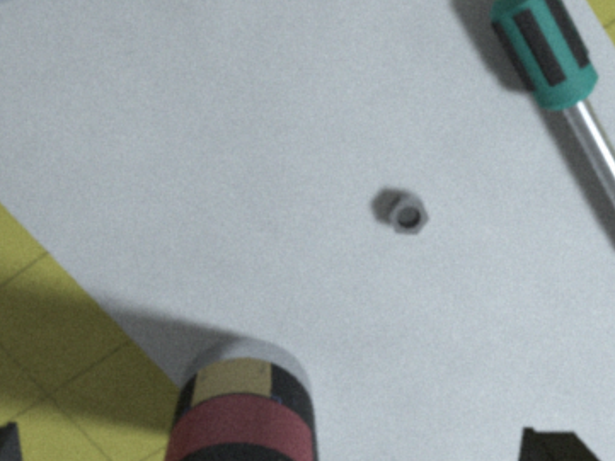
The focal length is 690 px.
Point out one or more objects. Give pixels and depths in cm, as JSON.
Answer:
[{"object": "nut", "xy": [409, 225], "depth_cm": 25.2}, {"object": "screwdriver", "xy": [566, 87], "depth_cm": 22.1}]

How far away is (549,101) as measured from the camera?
226mm

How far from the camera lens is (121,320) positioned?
264 millimetres

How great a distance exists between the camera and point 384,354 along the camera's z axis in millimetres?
275

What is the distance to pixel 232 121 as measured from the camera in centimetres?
24.0

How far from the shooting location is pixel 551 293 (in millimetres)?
269
